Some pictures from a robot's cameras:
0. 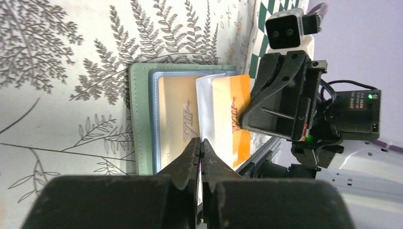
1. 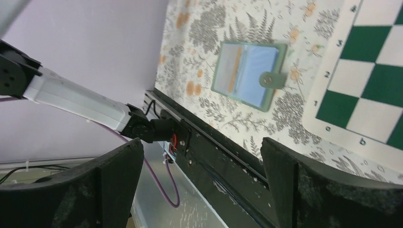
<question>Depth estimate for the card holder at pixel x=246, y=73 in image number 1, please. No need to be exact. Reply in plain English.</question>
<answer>351 millimetres or so.</answer>
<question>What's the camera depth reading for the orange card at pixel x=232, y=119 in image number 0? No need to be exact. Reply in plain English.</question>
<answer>It's 182 millimetres away.</answer>
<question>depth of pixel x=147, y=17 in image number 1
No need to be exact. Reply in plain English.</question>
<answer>Approximately 740 millimetres.</answer>
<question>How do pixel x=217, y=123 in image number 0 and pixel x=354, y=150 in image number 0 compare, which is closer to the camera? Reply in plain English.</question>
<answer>I'd say pixel x=217, y=123 in image number 0.</answer>
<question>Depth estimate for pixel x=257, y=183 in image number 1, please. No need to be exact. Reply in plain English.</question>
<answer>About 333 millimetres from the camera.</answer>
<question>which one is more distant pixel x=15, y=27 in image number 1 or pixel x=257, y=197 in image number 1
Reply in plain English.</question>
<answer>pixel x=15, y=27 in image number 1</answer>
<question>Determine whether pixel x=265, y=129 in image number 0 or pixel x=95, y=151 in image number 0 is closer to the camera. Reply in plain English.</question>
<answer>Pixel x=95, y=151 in image number 0 is in front.</answer>
